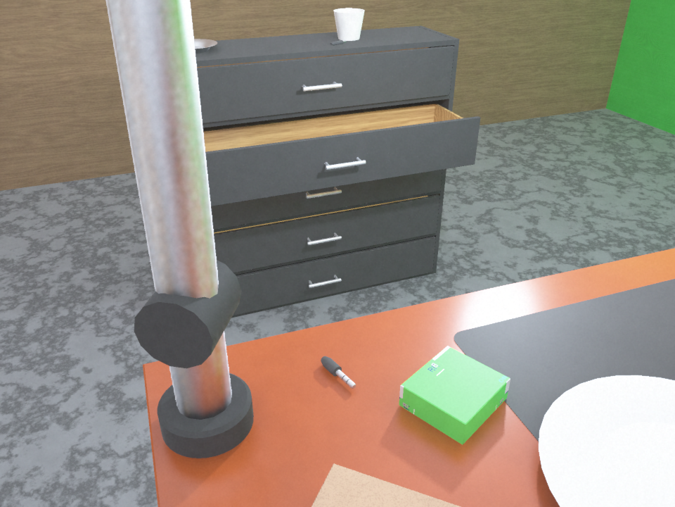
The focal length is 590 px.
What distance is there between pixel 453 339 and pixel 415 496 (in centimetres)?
27.9

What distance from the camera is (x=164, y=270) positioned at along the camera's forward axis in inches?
18.64

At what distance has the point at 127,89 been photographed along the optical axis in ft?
1.32

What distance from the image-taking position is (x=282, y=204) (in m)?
1.82

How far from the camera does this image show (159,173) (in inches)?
16.90

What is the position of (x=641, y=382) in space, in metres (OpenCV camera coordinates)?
(0.324, 0.137, 0.627)

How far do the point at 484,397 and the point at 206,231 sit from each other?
0.32m

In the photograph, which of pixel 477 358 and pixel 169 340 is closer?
pixel 169 340

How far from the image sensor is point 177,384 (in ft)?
1.78

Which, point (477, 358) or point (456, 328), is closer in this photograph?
point (477, 358)

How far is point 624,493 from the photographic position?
522 mm

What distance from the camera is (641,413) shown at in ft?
1.97

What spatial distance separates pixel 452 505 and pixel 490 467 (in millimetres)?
112

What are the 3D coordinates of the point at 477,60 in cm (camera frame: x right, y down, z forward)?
(82.1, -113.0, 345.1)

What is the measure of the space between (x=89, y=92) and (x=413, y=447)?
8.876 ft

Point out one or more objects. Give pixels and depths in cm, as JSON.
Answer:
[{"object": "plug", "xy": [336, 370], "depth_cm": 65.4}]

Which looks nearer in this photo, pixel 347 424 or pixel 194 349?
pixel 194 349

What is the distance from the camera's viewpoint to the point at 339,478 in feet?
1.56
